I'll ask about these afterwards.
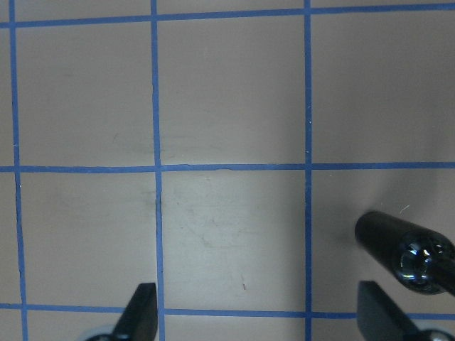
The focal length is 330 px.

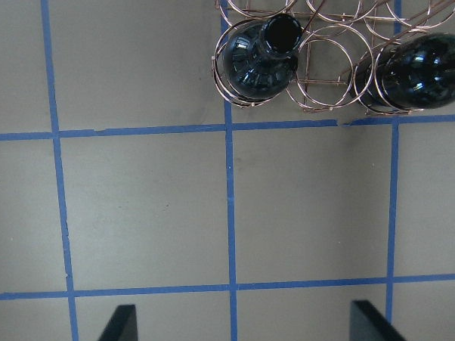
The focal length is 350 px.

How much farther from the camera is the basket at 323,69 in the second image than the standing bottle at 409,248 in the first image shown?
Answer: 4.9 in
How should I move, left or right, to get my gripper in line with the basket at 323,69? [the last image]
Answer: Right
